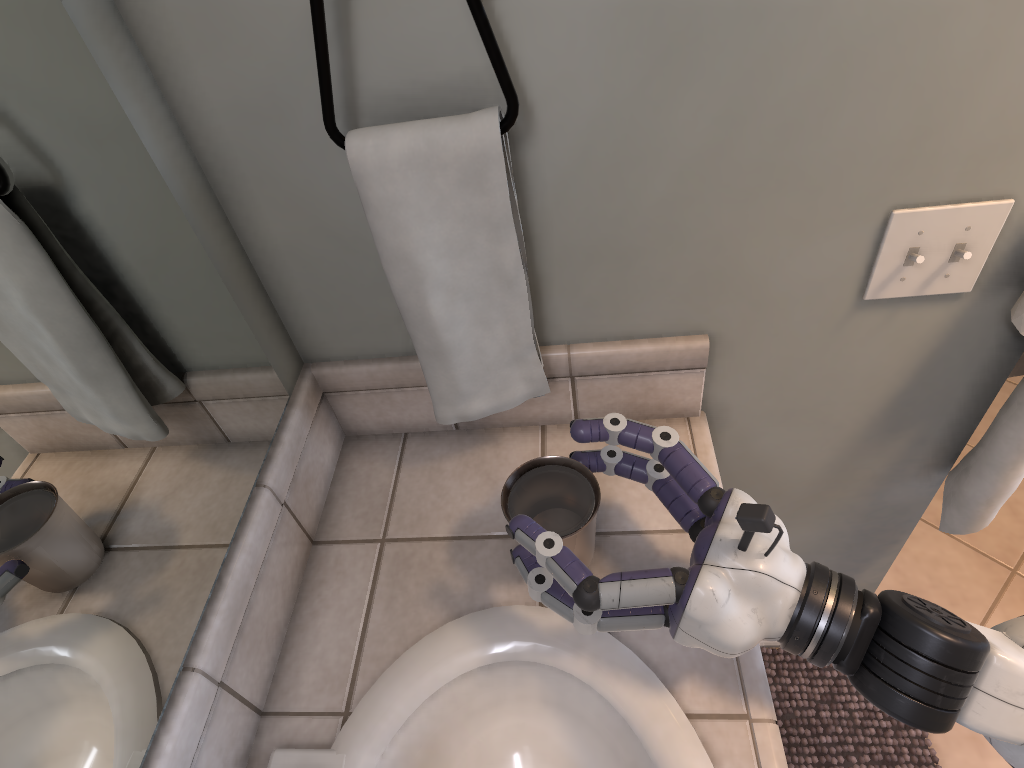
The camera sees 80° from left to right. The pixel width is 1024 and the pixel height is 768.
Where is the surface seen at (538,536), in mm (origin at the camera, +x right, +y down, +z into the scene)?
(25, 142, 573)

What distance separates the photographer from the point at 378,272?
721 millimetres

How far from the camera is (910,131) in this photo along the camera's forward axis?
0.577 metres

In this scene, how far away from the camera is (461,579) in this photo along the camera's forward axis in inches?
29.01

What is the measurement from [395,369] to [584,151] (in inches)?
14.64

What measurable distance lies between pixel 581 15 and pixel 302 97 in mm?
266

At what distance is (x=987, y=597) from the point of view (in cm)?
140.9

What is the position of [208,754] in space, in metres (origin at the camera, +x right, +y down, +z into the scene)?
(-0.280, 0.342, 0.568)

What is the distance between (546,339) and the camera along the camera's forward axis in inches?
30.89

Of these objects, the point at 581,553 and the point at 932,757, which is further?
the point at 932,757

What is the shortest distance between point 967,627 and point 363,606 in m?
0.597

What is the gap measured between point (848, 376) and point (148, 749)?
2.825 feet

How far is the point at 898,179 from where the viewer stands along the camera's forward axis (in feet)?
2.007

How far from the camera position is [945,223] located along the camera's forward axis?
0.637 m

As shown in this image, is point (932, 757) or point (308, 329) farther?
point (932, 757)

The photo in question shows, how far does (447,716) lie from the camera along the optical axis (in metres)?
0.680

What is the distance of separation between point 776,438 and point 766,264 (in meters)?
0.321

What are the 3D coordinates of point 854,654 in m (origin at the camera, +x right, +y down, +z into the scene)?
(0.289, 0.228, 0.518)

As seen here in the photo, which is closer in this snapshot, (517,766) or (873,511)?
(517,766)

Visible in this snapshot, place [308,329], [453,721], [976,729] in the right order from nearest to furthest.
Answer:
1. [976,729]
2. [453,721]
3. [308,329]

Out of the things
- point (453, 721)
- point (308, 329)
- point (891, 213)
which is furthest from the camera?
point (308, 329)

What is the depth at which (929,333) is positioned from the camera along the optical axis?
75.0 centimetres

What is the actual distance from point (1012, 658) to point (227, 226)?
83.5 cm
